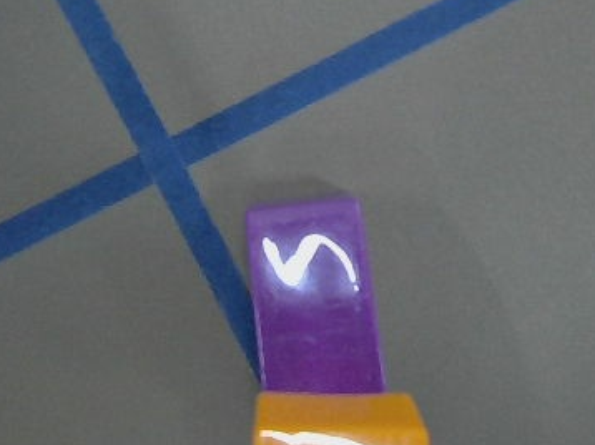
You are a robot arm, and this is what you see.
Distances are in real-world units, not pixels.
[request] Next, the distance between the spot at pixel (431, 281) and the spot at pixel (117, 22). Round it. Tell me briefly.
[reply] Around 5 in.
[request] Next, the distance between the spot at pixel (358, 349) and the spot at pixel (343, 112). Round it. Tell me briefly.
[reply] Around 3 in.
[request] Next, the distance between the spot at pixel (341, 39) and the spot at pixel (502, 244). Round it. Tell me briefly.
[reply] Around 3 in.
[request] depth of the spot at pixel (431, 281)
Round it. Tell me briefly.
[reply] Close to 9 in.
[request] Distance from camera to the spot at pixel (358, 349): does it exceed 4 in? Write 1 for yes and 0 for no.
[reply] 1
